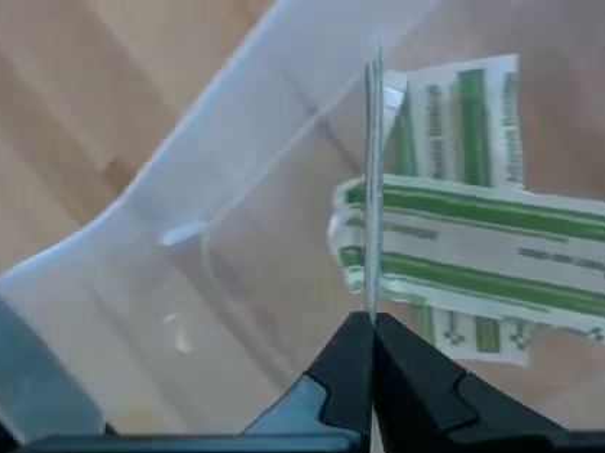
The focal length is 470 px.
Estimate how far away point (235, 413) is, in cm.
20.1
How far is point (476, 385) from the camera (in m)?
0.071
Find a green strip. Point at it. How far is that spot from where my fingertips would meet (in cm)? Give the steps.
Where the fingertips would meet: at (381, 336), depth ≈ 10.9 cm
Green strip: at (476, 159), depth ≈ 13.0 cm
Forward = object depth - fingertip depth = 13.0 - 10.9 = 2.1 cm
Right of the fingertips ≈ 2.8 cm
Down from the fingertips ≈ -4.5 cm
Distance = √(forward² + right² + down²) = √(2.1² + 2.8² + (-4.5)²) = 5.7 cm
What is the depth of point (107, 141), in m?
0.178
